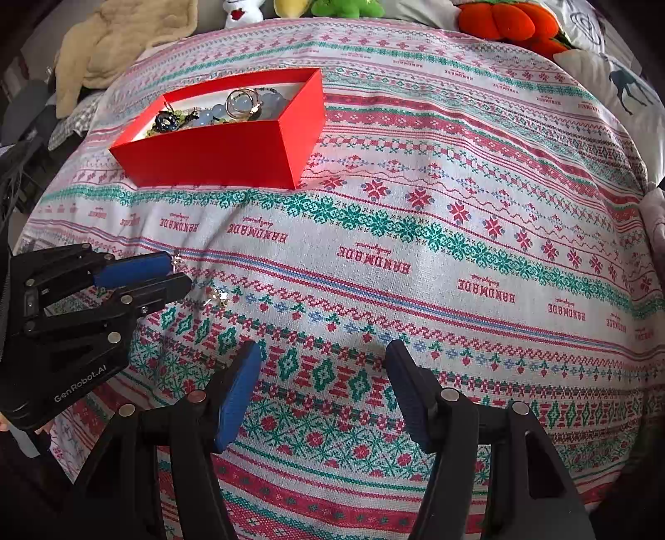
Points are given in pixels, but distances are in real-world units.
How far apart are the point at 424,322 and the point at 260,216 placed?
116mm

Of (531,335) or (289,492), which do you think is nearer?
(289,492)

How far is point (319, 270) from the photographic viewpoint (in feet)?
0.464

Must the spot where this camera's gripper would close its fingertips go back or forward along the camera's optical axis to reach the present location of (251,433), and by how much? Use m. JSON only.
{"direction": "back", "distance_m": 0.029}

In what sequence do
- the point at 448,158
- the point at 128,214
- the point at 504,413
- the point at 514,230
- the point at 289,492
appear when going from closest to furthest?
the point at 504,413, the point at 289,492, the point at 514,230, the point at 448,158, the point at 128,214

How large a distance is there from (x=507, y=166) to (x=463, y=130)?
0.051m

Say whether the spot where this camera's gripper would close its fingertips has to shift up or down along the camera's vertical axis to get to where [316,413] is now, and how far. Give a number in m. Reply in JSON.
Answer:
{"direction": "down", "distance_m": 0.025}

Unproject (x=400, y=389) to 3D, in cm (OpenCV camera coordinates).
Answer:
(3.0, 4.5, 9.4)

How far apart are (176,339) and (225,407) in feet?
0.268

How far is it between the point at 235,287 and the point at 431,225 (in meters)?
0.122

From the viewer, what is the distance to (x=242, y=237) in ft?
0.500

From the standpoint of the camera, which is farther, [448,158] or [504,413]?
[448,158]

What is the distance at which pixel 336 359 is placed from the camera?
0.403ft

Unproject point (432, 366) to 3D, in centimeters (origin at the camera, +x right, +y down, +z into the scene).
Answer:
(5.5, 4.4, 11.8)

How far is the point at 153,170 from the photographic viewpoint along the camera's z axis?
17.3 cm

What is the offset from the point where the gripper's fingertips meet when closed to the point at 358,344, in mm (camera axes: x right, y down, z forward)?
(16, -4, -2)

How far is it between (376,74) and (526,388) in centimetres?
34.7

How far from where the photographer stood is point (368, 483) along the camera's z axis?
0.090m

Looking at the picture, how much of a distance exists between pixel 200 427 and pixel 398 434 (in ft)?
0.288

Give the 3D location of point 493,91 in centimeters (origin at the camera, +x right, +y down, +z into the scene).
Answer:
(22.2, -24.9, 21.1)

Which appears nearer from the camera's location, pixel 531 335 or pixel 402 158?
pixel 531 335

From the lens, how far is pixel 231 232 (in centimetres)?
15.5

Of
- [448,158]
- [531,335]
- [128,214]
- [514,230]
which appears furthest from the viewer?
[128,214]

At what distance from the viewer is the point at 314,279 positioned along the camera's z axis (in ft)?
0.460

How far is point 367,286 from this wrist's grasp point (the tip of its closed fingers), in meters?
0.040

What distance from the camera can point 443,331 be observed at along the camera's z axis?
12.5cm

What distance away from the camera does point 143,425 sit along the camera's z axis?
2.24 inches
